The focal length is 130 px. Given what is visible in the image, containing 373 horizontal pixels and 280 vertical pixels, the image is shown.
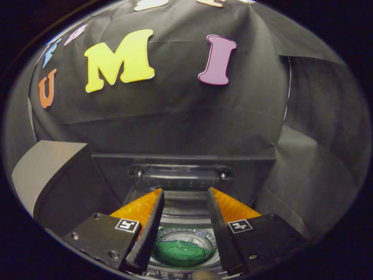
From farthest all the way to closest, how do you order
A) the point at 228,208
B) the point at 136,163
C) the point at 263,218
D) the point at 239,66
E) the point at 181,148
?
the point at 181,148, the point at 239,66, the point at 136,163, the point at 228,208, the point at 263,218

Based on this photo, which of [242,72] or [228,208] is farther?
[242,72]

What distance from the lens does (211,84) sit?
48.9cm

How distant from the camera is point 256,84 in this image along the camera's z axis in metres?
0.449

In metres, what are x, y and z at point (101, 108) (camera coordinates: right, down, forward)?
(-0.421, -0.180, 0.492)

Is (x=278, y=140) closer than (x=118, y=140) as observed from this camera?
Yes

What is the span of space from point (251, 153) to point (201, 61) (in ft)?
1.841

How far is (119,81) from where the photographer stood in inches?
17.19

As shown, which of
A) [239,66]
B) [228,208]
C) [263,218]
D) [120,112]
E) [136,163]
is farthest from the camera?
[120,112]

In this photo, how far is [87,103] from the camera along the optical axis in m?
0.463

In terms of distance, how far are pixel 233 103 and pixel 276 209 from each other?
69.7 cm

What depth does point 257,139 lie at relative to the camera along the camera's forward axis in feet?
1.820

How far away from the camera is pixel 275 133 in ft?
1.674

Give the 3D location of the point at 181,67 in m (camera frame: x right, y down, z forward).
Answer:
(-0.023, -0.347, 0.438)

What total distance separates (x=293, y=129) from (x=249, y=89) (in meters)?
0.300

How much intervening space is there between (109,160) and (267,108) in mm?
644

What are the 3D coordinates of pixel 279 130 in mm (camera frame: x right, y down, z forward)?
(465, -57, 500)

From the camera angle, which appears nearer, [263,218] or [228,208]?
[263,218]

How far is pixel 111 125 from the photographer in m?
0.548

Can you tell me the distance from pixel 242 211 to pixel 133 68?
1.958 ft

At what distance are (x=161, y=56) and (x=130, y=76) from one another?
0.162m

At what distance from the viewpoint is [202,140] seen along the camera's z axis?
24.82 inches

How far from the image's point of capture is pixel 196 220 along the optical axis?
0.269 meters
